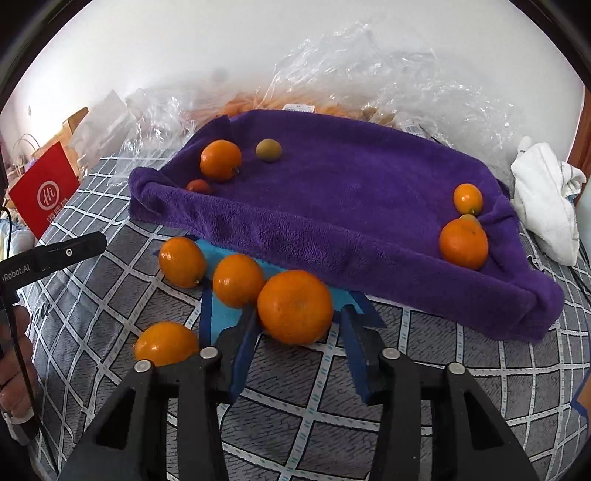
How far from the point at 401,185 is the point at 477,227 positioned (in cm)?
9.6

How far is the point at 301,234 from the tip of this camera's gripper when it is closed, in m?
0.047

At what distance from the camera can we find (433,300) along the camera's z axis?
121 mm

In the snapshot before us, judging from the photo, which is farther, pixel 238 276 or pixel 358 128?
pixel 358 128

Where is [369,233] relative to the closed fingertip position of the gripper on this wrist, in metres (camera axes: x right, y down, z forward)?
(0.052, -0.051, 0.038)

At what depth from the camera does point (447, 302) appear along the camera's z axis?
0.117m

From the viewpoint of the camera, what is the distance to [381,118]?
0.265 metres

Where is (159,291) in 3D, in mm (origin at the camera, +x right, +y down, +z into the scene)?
(-100, 28, 139)

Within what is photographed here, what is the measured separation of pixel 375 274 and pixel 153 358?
0.431 feet

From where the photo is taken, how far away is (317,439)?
0.277ft

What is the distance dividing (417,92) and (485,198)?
0.212 meters

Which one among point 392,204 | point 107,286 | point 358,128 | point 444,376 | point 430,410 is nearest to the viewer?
point 444,376

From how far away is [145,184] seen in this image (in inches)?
6.34

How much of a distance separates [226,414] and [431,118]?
0.387 meters

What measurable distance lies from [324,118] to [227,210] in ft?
0.660

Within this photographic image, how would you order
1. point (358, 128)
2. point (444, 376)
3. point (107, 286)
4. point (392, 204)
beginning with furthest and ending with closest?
point (358, 128) → point (392, 204) → point (107, 286) → point (444, 376)

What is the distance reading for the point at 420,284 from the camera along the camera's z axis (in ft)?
0.390

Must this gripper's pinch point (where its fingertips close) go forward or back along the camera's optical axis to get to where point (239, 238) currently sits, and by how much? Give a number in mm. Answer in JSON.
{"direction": "forward", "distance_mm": 21}

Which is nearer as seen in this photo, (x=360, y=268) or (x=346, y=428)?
(x=346, y=428)

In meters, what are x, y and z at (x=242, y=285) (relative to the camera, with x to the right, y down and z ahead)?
(-0.030, 0.018, 0.118)

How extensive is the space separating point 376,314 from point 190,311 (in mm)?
117

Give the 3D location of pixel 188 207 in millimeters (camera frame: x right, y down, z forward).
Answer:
(-83, -33, 154)

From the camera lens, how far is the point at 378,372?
70 millimetres

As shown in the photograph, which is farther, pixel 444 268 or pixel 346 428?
pixel 444 268

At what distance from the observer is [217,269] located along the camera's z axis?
0.418 feet

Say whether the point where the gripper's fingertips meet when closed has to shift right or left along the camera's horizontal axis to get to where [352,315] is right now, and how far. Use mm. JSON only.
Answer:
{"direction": "right", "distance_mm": 24}

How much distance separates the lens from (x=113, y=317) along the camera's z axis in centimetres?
12.1
